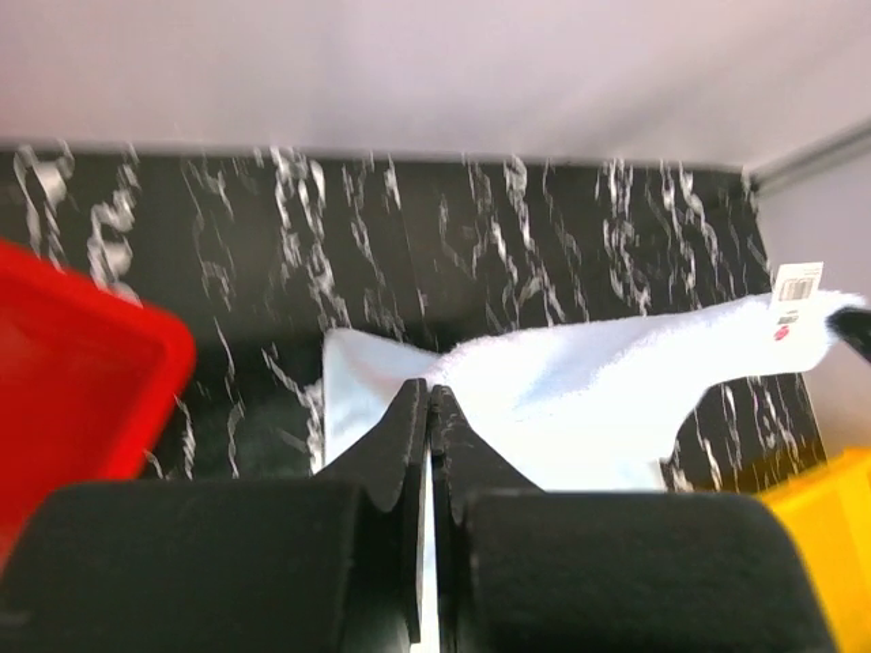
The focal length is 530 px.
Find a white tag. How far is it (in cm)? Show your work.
Location: (796, 282)
Edges: (783, 339), (801, 264)
Apparent size = sqrt((801 - 783)^2 + (339 - 264)^2) = 77 px
True size ≈ 4.4 cm
Depth = focal length * true size / apparent size = 530 * 4.4 / 77 = 30.3 cm
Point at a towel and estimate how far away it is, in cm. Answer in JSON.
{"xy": [581, 404], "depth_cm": 25.6}
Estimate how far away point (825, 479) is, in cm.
55.4
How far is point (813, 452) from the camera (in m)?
0.639
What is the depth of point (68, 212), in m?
0.340
